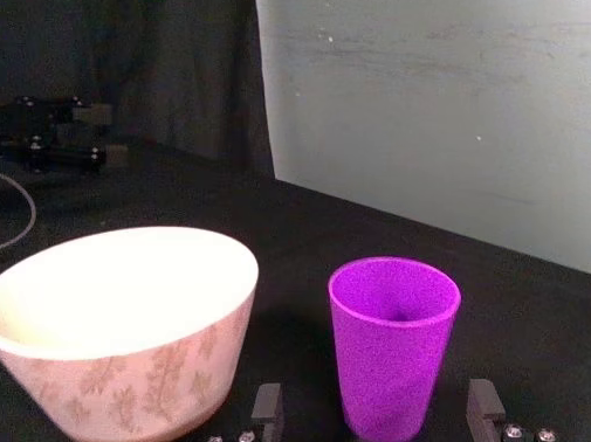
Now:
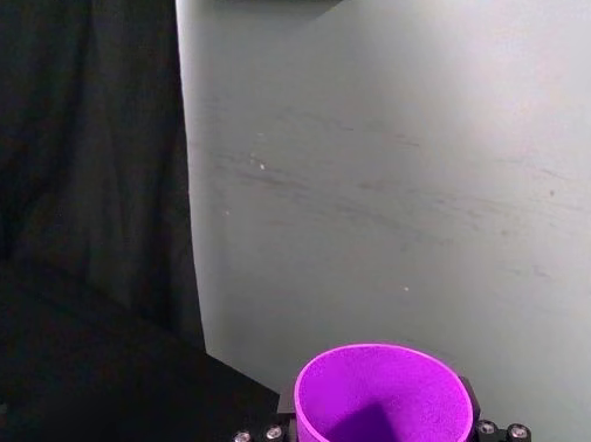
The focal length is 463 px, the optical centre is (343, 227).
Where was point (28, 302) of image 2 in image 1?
[128, 156]
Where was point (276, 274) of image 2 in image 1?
[348, 148]
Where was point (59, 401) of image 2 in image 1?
[162, 203]
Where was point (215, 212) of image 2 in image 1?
[287, 96]
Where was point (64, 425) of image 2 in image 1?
[169, 214]
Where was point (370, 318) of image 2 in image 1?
[442, 177]
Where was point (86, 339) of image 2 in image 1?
[180, 173]
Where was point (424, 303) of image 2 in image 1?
[497, 149]
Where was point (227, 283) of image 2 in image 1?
[300, 168]
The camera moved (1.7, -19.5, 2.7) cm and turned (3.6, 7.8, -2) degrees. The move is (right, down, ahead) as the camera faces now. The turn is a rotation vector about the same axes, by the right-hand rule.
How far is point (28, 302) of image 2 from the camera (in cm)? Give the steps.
Same point in image 1: (128, 156)
Lens distortion: small
Corrected for the turn = (128, 156) rotated by (-3.6, -7.8, 2) degrees = (50, 172)
Disparity in y = 172 − 302 = -130 px
Pixels from centre = 172 − 227 = -55 px
Depth = (focal length × move down − pixels from centre × move ahead) ÷ disparity = (463 × (-19.5) − (-55) × 2.7) ÷ (-130) = (-9028.5 − (-148.5)) ÷ (-130) = -8880 ÷ (-130) = 68.3 cm
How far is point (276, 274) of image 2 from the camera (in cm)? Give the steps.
Same point in image 1: (348, 148)
Lens distortion: small
Corrected for the turn = (348, 148) rotated by (-3.6, -7.8, 2) degrees = (287, 176)
Disparity in y = 176 − 274 = -98 px
Pixels from centre = 176 − 227 = -51 px
Depth = (focal length × move down − pixels from centre × move ahead) ÷ disparity = (463 × (-19.5) − (-51) × 2.7) ÷ (-98) = (-9028.5 − (-137.7)) ÷ (-98) = -8890.8 ÷ (-98) = 90.7 cm
